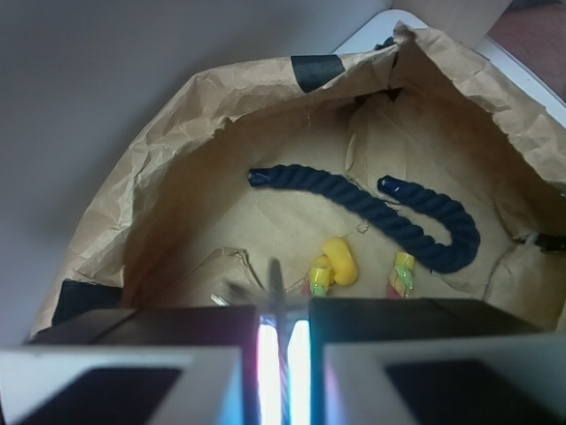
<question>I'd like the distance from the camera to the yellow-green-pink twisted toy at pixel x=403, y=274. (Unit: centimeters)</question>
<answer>Around 21.4 cm.</answer>
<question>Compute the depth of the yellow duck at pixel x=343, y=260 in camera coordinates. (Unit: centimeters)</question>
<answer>Around 21.4 cm.</answer>
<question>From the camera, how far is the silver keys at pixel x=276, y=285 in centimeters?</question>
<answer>Around 22.2 cm.</answer>
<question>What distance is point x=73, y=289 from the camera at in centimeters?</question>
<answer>Around 11.8 cm.</answer>
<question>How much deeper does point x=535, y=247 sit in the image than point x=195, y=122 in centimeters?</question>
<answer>Around 4.8 cm.</answer>
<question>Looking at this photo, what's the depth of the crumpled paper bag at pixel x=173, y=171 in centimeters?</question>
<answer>Around 14.8 cm.</answer>
